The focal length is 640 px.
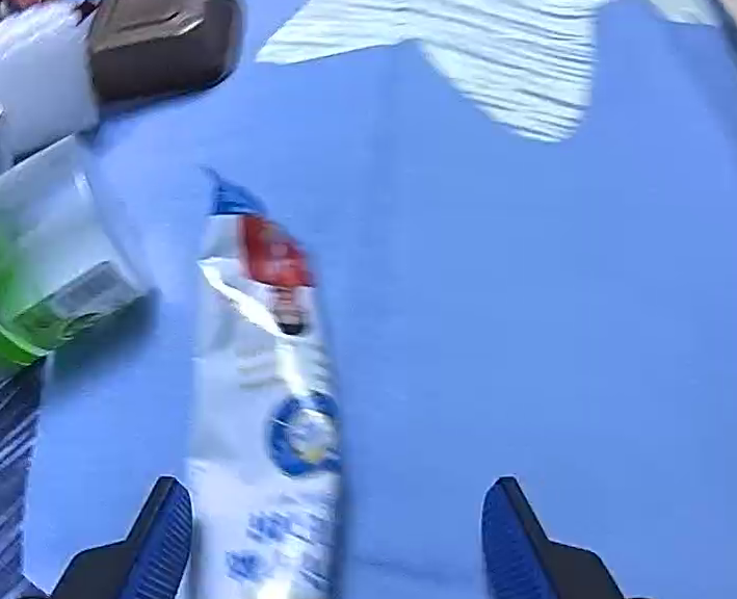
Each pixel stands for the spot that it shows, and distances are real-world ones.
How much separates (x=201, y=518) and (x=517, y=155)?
14.1 centimetres

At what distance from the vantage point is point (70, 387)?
174 mm

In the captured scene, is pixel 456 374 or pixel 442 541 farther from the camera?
pixel 456 374

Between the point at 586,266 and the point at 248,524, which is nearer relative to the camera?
the point at 248,524

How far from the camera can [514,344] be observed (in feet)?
0.506

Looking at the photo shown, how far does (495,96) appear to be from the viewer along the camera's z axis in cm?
21.5

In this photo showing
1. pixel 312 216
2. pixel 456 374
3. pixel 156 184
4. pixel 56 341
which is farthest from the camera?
pixel 156 184

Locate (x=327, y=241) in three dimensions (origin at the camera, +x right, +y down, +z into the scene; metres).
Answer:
(-0.012, -0.017, 0.188)

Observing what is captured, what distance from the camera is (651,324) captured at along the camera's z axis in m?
0.149

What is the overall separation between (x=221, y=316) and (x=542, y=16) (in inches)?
7.12

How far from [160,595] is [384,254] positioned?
0.368 ft

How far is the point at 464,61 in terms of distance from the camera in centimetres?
23.0

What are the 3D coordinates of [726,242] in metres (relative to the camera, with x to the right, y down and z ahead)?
(0.100, -0.017, 0.159)

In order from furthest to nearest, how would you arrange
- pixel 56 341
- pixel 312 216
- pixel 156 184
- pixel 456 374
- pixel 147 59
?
pixel 147 59
pixel 156 184
pixel 312 216
pixel 56 341
pixel 456 374

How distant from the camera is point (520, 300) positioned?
16.2 centimetres

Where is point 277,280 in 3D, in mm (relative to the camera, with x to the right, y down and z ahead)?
(-22, -5, 154)

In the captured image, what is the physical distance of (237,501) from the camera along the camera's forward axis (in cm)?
12.4

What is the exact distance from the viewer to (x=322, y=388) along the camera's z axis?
0.140 meters

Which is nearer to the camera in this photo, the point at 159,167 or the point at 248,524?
the point at 248,524

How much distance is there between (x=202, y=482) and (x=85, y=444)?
0.050 m

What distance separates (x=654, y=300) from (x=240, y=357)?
104 millimetres

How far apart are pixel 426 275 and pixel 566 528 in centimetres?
7.8

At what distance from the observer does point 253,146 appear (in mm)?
225
